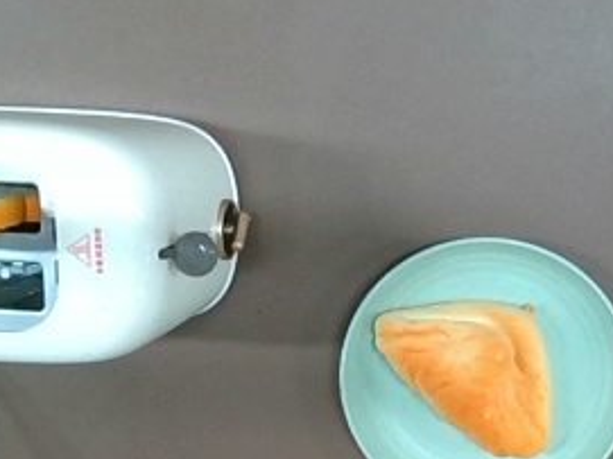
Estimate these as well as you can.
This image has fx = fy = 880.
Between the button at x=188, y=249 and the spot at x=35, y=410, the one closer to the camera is the button at x=188, y=249.
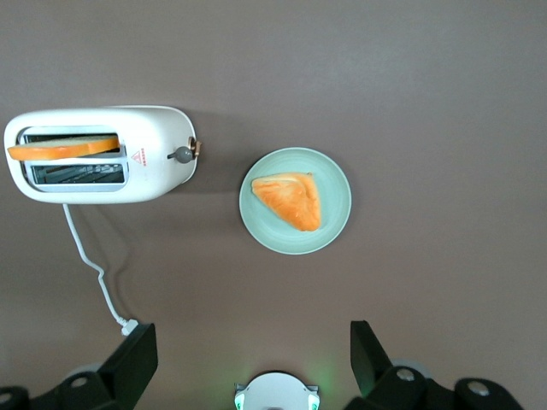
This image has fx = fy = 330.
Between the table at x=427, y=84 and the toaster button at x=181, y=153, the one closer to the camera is the toaster button.
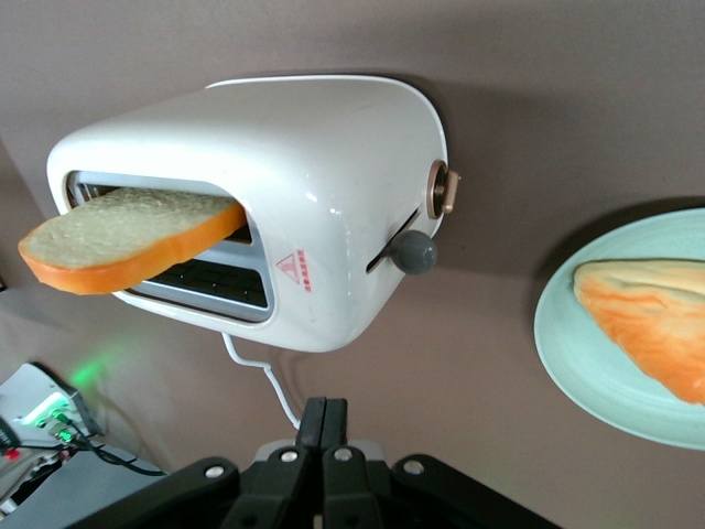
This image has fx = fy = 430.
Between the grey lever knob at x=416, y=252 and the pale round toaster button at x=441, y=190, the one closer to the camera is the grey lever knob.
